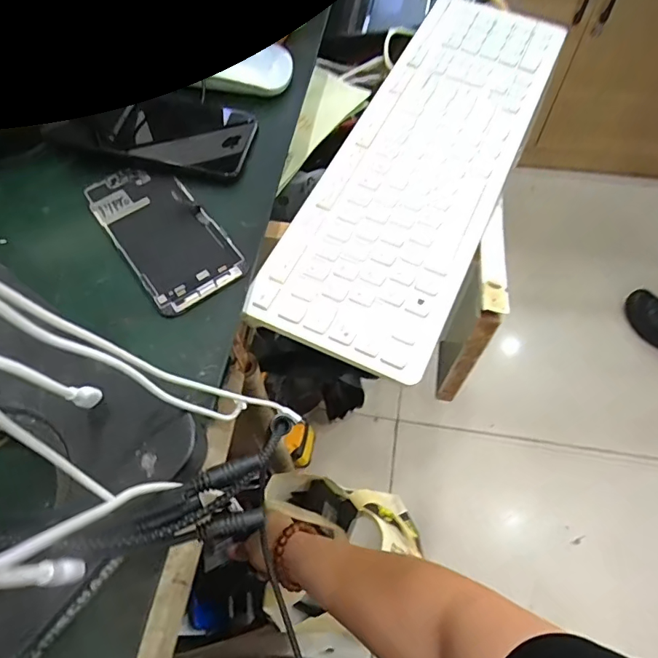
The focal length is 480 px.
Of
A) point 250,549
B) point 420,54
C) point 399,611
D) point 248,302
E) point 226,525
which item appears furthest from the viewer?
point 250,549

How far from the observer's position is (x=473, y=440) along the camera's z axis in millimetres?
1113

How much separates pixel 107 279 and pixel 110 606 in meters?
0.205

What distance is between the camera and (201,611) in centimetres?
76.8

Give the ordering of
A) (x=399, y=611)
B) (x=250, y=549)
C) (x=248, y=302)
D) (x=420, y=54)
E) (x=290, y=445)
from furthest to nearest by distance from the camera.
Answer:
(x=290, y=445) → (x=250, y=549) → (x=420, y=54) → (x=399, y=611) → (x=248, y=302)

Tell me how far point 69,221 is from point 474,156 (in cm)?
32.4

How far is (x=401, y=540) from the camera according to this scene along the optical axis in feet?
2.431

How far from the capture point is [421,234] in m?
0.368

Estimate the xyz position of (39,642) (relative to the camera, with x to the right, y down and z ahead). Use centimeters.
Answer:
(-13.2, 14.3, 21.7)

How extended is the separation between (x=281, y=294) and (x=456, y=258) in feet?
0.435

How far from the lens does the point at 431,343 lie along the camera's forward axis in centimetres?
32.2

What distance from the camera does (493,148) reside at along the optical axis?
416mm

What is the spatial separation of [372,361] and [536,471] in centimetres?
96.3

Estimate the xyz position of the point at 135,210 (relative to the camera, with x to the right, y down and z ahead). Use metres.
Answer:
(-0.145, -0.088, 0.365)

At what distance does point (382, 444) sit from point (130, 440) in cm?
89.1

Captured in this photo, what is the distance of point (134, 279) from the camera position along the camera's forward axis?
335 mm

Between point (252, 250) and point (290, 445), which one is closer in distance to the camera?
point (252, 250)

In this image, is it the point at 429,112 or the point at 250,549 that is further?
the point at 250,549

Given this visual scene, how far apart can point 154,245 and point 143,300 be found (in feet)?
0.153

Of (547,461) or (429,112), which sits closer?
(429,112)

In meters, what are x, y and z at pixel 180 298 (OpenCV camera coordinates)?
(-0.099, -0.020, 0.323)

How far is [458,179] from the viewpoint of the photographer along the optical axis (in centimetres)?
39.3

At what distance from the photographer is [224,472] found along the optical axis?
0.767 feet
